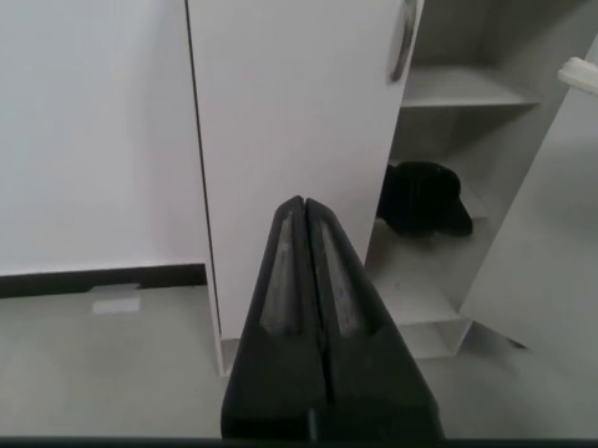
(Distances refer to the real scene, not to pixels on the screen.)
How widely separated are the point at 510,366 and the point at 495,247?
441mm

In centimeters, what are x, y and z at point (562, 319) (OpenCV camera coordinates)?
(51.3, 18.6, 80.8)

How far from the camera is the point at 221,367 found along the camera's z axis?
888 millimetres

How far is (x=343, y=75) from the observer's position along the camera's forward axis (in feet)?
1.677

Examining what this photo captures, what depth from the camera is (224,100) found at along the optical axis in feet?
1.598

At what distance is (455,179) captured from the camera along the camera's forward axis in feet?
2.853

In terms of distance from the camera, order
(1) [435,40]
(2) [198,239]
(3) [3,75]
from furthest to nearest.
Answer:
(2) [198,239]
(1) [435,40]
(3) [3,75]

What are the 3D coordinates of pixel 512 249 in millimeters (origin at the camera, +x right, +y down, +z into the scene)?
(412, 49, 799)

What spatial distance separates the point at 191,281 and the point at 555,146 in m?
0.922

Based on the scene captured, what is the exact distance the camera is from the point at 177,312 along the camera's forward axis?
109.2 cm

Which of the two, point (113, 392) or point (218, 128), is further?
point (113, 392)

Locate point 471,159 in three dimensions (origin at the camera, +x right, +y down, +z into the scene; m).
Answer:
(0.380, -0.142, 0.914)

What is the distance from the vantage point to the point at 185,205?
0.996 m

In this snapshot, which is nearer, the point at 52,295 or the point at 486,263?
the point at 486,263

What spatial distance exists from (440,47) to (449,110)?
15.3cm

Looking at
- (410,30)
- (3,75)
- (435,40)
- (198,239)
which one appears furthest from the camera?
(198,239)

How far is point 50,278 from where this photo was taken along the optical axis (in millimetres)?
1048

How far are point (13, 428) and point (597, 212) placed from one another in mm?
1171

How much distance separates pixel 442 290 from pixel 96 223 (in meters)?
0.880

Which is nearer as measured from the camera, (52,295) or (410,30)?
(410,30)

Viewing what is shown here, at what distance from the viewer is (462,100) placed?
2.163 ft

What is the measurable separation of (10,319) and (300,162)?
958 millimetres

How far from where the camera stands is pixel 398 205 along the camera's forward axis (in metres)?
0.815
